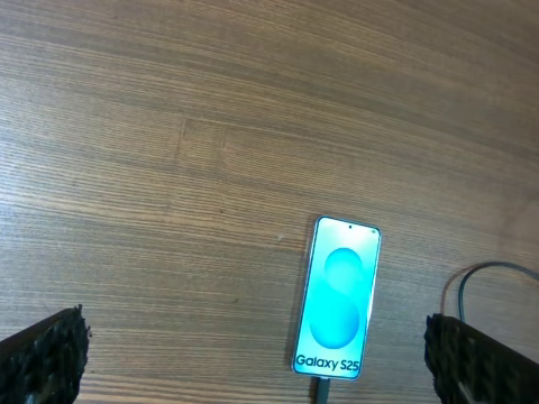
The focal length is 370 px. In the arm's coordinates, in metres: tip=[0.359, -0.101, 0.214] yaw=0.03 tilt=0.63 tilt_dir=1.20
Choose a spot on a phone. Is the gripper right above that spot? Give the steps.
Phone: at (338, 296)
Spot straight below the gripper: (189, 272)
Offset right in the picture: about 0.137 m
Offset up in the picture: about -0.023 m
Picture right, in the arm's axes = (cos(yaw), sin(yaw)) = (cos(0.03), sin(0.03)) = (1.000, 0.030)
Picture up, in the arm's axes = (-sin(yaw), cos(yaw)) = (-0.030, 1.000)
Move = offset right * picture right + offset up * picture up = 0.137 * (1.000, 0.030) + (-0.023) * (-0.030, 1.000) = (0.138, -0.019) m
Goal = tip + move = (0.359, -0.101) + (0.138, -0.019) = (0.497, -0.120) m
Length of the move = sqrt(0.138^2 + (-0.019)^2) = 0.139 m
Lined up (within 0.02 m)? 0.139 >= 0.02, so no
